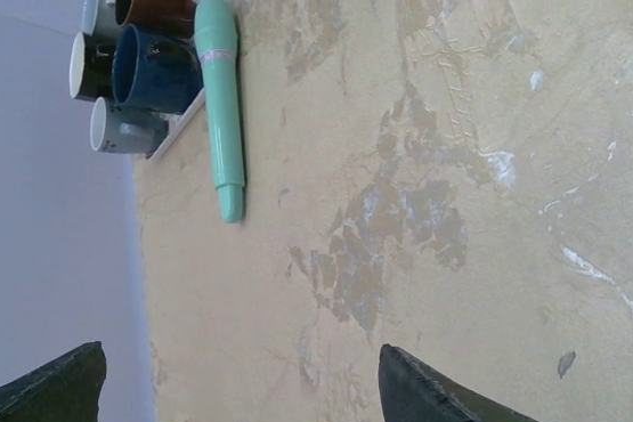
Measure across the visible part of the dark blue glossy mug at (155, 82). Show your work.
Physical size ≈ 8.2 cm
Edge pixels: (151, 109), (164, 35)
Size in the image = √((164 − 151)² + (109 − 35)²) = 75 px
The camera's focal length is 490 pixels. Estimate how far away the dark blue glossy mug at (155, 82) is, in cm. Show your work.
Distance from the camera = focal length × physical size ÷ size in the image = 490 × 8.2 ÷ 75 = 53.6 cm
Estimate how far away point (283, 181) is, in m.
0.448
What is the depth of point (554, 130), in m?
0.251
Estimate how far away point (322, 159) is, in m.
0.404
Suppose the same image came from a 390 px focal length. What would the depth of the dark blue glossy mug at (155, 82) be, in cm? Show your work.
Distance from the camera = focal length × physical size ÷ size in the image = 390 × 8.2 ÷ 75 = 42.6 cm
